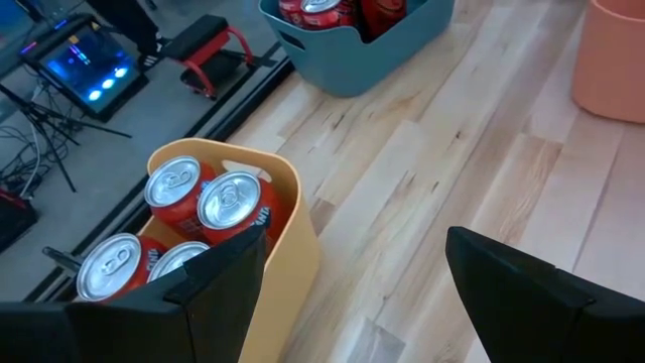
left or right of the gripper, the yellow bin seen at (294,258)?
Left
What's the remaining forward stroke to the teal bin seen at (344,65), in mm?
Roughly 363 millimetres
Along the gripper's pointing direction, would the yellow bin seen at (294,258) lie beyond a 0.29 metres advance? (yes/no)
No
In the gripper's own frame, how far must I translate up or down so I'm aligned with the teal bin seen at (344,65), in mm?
57 millimetres up
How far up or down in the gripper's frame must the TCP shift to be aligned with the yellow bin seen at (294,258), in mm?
93 millimetres down
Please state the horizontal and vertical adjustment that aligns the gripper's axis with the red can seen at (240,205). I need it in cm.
7.9 centimetres to the left, 5.0 centimetres down
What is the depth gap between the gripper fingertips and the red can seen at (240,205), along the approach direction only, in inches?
Roughly 5.7 inches
